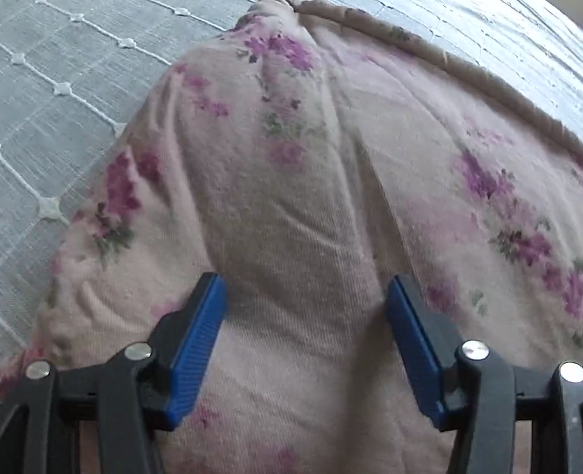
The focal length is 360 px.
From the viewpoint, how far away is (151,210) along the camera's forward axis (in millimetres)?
124

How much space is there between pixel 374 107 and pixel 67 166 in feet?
0.61

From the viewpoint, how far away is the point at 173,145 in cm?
13.6

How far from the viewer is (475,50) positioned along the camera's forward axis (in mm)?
391

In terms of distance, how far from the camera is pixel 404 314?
10.3cm

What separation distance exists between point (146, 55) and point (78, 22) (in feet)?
0.31

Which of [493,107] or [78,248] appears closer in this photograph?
[78,248]

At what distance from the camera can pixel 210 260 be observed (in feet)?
0.41

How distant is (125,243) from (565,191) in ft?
0.86

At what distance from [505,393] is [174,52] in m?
0.30

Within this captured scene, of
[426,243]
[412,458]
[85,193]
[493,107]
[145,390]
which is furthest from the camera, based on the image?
[493,107]

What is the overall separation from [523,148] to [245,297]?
202mm

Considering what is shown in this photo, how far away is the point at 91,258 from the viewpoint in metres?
0.11

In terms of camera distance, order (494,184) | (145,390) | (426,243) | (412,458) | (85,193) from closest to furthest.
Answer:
(145,390)
(412,458)
(426,243)
(494,184)
(85,193)

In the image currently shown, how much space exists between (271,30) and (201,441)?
0.20m

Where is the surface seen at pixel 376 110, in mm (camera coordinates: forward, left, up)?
(165, -43, 63)

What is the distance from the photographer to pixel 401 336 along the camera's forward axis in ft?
0.35

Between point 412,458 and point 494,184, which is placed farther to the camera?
point 494,184

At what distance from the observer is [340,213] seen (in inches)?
5.38

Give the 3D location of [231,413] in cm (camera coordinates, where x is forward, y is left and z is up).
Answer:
(10.3, 1.9, -5.7)

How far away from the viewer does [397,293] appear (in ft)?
0.37

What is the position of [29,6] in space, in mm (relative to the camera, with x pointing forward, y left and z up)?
(227, 275, 222)

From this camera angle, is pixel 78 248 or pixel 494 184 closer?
pixel 78 248
